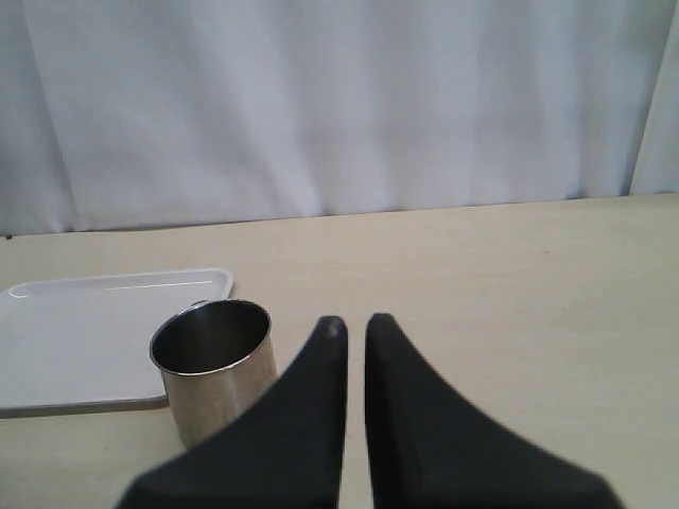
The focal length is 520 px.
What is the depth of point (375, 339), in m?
0.102
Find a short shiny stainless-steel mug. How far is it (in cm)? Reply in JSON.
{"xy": [213, 352], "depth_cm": 40.9}
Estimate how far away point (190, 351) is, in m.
0.396
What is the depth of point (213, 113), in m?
0.665
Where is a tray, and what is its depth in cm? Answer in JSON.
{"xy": [74, 334], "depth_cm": 51.7}
